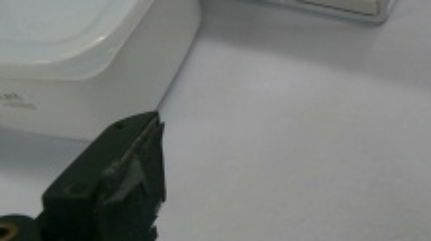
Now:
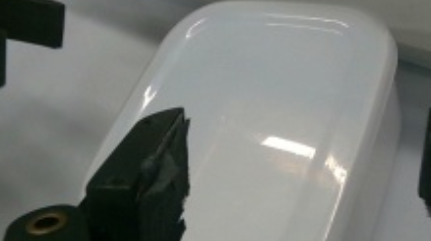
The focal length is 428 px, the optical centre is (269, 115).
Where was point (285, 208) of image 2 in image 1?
[90, 14]
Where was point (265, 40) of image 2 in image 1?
out of view
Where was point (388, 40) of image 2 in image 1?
out of view
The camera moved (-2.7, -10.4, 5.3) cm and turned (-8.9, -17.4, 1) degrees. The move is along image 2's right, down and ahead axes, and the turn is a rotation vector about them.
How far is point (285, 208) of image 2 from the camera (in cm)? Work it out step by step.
Match in image 1: (90, 14)
Lens distortion: small
Corrected for the turn = (90, 14) rotated by (8.9, 17.4, -1) degrees = (223, -47)
Disparity in y = -47 - 208 = -255 px
Pixels from centre = -47 - 115 = -162 px
Depth = (focal length * move down - pixels from centre * move ahead) / disparity = (428 * (-10.4) - (-162) * 5.3) / (-255) = (-4451.2 - (-858.6)) / (-255) = -3592.6 / (-255) = 14.1 cm
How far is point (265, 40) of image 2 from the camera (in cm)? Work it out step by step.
Match in image 1: out of view, so can't triangulate
Depth by eye ~ 18.3 cm
